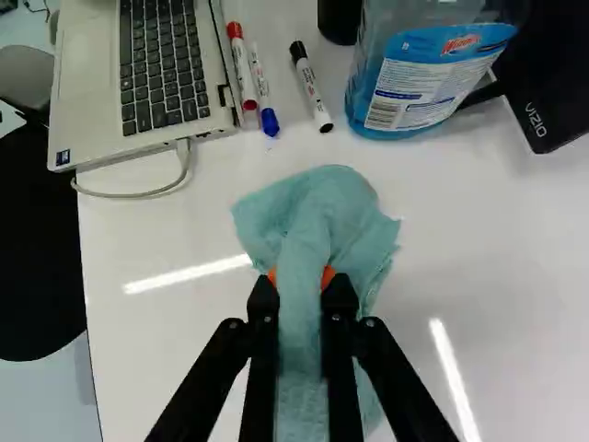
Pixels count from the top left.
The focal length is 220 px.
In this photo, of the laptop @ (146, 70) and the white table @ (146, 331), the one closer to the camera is the white table.
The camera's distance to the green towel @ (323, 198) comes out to 0.158 metres.
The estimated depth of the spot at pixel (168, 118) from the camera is 0.249 metres.
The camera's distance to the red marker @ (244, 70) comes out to 0.255 metres.
